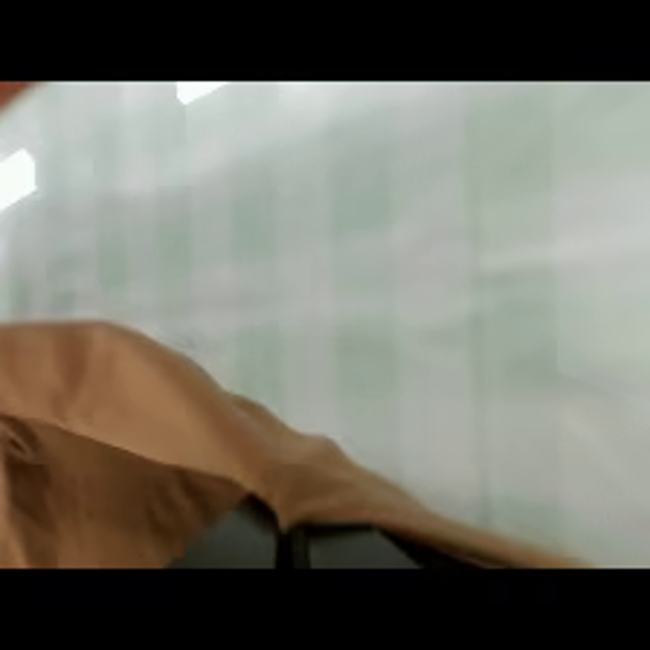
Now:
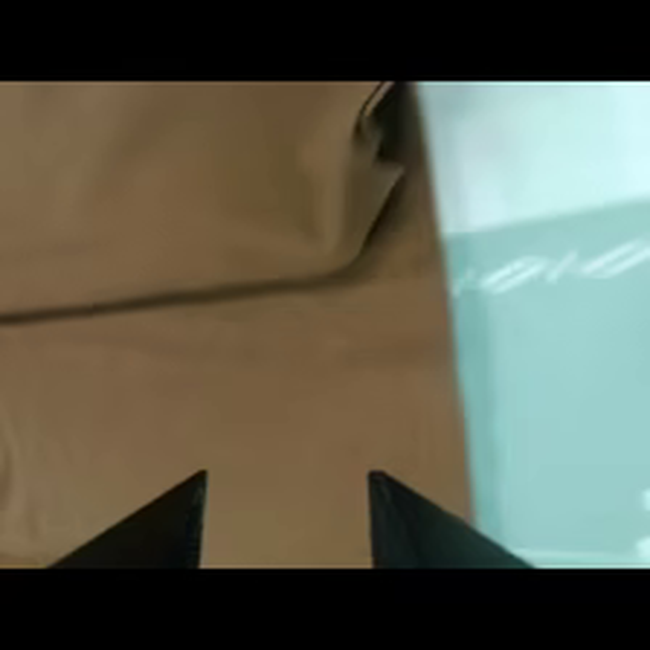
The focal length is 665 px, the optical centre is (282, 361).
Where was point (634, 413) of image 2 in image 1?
out of view
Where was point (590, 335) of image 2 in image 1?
out of view
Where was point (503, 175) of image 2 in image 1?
out of view
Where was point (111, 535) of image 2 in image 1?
on the gripper
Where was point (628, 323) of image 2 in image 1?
out of view
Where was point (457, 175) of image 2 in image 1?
out of view
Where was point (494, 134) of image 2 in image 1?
out of view
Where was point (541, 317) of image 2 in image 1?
out of view
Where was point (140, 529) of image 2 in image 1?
on the gripper
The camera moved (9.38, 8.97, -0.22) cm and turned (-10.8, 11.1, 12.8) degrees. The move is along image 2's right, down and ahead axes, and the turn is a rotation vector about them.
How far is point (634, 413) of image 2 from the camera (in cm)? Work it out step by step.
Match in image 1: out of view, so can't triangulate
Depth by eye ≈ 23.7 cm
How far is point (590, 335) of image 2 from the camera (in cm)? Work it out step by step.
Match in image 1: out of view, so can't triangulate
Depth by eye ≈ 23.8 cm
